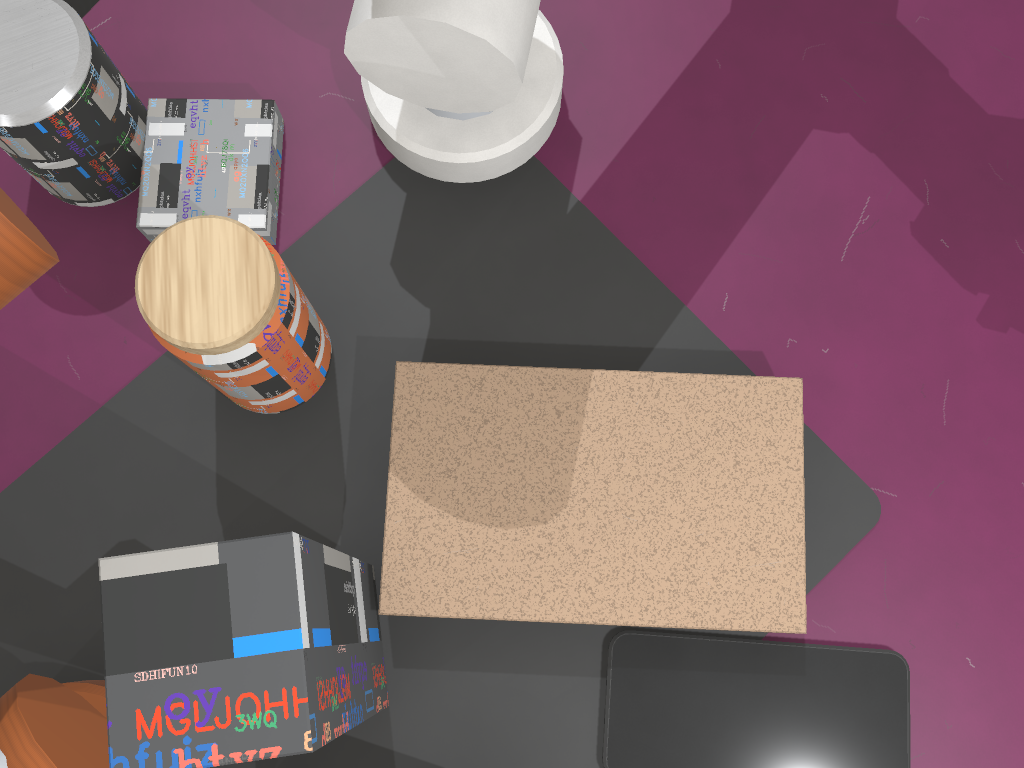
Operator: Report the point-to-point distance between the spot at (68, 677) and the box at (211, 163). Use millimetres. Leave out the unit.
Robot: 286
Operator: how far between the spot at (839, 49) and the jar at (233, 313)
Use millimetres. Leave out the unit.
Robot: 400
Operator: The jar at (233, 313) closer than the spot at (739, 180)? Answer yes or no.
Robot: yes
Operator: For the log: distance between the spot at (37, 203) and the spot at (739, 180) (millimetres)? Leave out the unit.
Robot: 407
Operator: What is the depth value of the box at (211, 163) (millimetres)? Leave out the unit.
Robot: 598
Operator: What's the difference between how far the spot at (37, 203) is and how far the spot at (45, 703) is from the camera (millimetres)? Leave out the unit.
Robot: 160
Operator: What's the depth of the spot at (109, 163) in this frame (millimetres)? Leave out the unit.
Robot: 583
